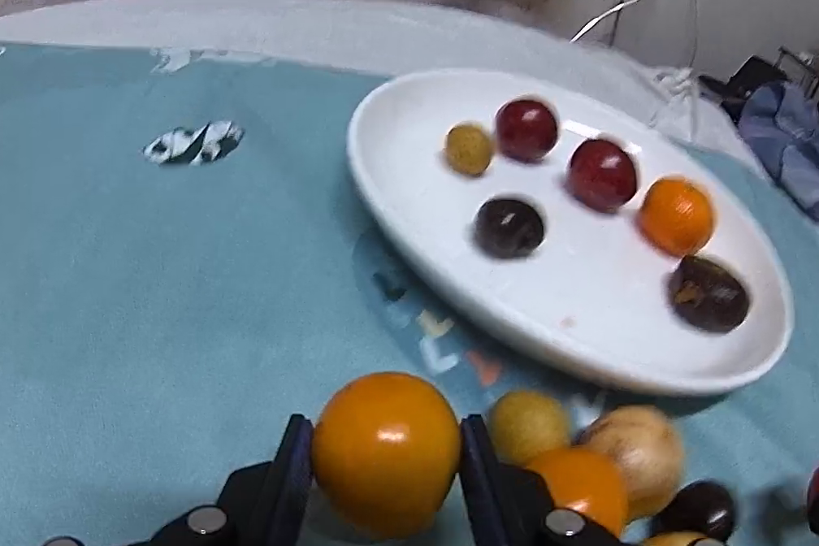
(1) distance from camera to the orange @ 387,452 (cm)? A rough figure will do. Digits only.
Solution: 10
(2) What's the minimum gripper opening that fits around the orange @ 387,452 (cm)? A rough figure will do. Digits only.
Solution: 3
